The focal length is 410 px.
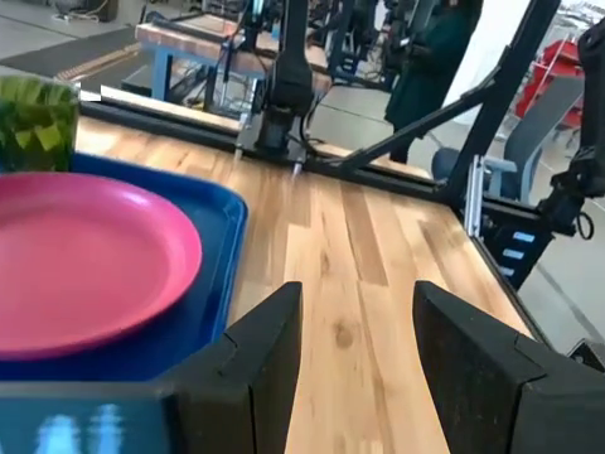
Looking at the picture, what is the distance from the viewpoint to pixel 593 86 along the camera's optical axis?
727 mm

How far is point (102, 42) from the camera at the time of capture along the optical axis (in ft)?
14.978

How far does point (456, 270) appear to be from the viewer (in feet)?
1.909

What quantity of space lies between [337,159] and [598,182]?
1.634 feet

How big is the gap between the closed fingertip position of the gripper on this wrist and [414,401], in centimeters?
29.8

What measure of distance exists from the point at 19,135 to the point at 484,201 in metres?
0.774

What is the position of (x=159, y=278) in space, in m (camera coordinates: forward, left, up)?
(0.398, 0.137, -0.049)

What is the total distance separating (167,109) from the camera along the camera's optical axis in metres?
0.827

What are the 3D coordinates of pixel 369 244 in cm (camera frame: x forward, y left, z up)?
(58.9, -9.8, -2.5)

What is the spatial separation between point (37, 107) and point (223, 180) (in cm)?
26.4

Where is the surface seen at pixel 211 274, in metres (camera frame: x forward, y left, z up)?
(0.442, 0.097, -0.051)

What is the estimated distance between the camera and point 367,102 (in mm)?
4514

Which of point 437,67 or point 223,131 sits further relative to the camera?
point 437,67

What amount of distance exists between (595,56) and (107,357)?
0.900m

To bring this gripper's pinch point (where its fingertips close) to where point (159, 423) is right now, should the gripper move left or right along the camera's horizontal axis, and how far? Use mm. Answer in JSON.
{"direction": "left", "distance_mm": 29}

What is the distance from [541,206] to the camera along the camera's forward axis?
852 mm

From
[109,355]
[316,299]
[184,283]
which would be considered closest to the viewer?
[109,355]

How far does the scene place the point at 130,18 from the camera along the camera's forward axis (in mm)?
5674

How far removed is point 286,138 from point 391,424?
1.765 ft

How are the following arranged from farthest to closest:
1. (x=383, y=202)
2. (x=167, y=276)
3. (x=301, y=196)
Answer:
(x=383, y=202), (x=301, y=196), (x=167, y=276)

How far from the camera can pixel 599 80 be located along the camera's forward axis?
71.8 centimetres

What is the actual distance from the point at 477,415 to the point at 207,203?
52.6cm

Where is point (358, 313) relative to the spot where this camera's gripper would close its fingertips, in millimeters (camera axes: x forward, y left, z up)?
(339, -46, -75)

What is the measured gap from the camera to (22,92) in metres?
0.465

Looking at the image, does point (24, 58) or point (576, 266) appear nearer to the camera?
point (576, 266)

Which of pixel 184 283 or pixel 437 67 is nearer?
pixel 184 283

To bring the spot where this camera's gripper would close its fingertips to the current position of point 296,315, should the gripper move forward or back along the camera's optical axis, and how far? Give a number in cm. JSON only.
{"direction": "back", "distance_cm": 1.9}
